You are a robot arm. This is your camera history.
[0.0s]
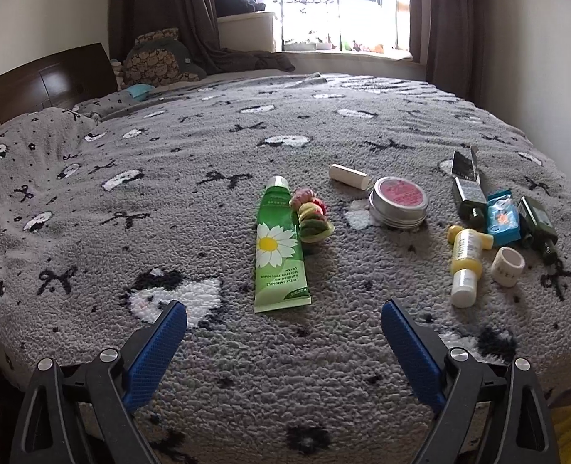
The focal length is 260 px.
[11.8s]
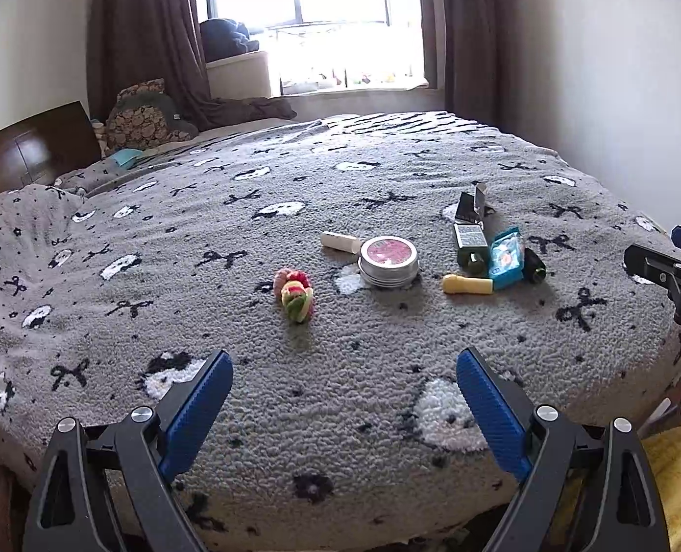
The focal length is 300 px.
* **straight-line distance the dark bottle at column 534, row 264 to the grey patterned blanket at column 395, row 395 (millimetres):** 220
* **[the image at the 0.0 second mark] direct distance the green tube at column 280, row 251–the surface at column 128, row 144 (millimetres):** 565
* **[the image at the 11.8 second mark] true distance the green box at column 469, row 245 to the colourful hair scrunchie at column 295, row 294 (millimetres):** 210
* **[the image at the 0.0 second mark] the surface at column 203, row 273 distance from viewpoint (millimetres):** 226
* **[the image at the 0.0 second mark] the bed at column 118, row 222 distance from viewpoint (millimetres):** 295
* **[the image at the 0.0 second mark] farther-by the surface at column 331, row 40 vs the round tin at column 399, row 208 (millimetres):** 1452
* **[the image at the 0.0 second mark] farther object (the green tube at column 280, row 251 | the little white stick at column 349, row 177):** little white stick
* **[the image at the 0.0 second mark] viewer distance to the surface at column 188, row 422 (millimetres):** 132
